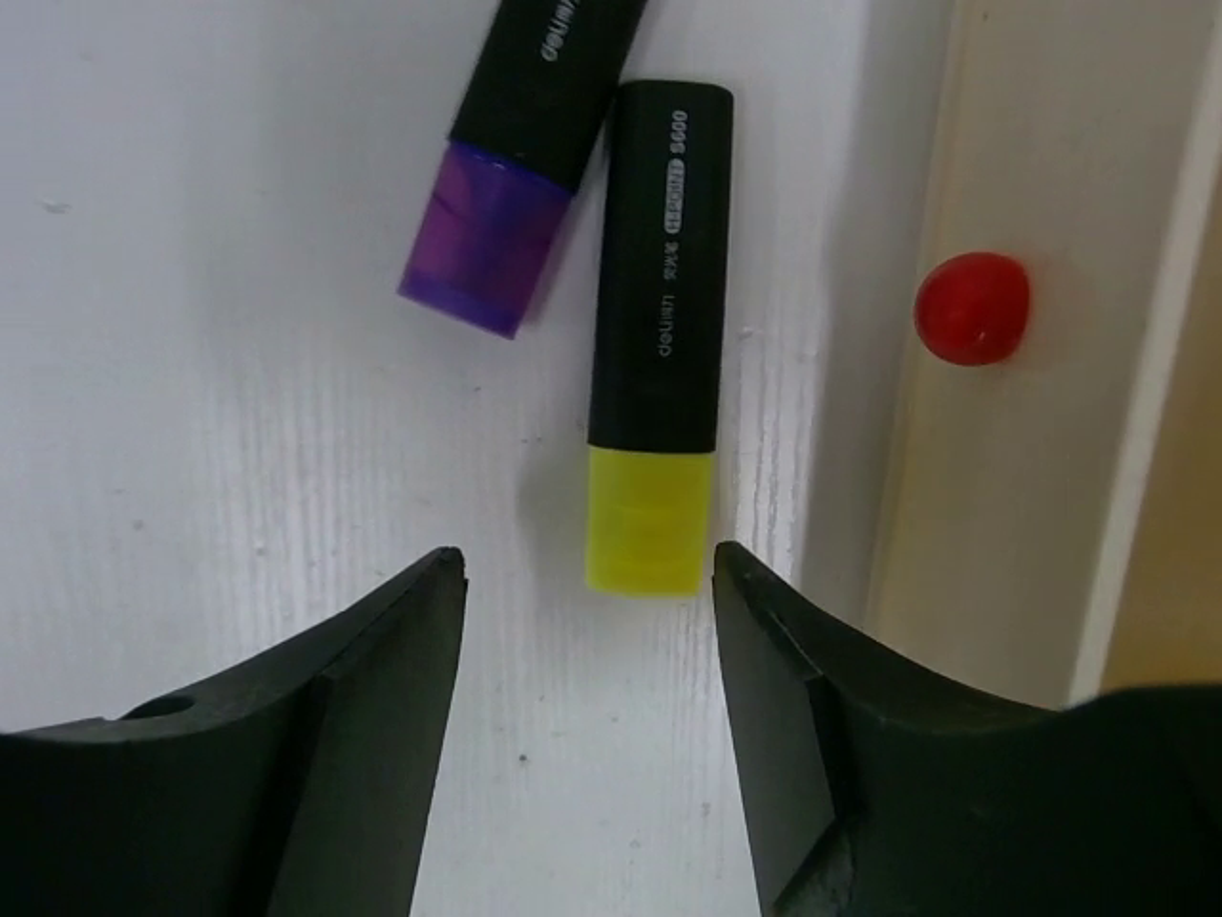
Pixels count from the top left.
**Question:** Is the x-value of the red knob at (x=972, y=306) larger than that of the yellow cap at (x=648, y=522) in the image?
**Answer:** yes

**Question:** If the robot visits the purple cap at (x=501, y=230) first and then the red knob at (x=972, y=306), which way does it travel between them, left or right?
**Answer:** right

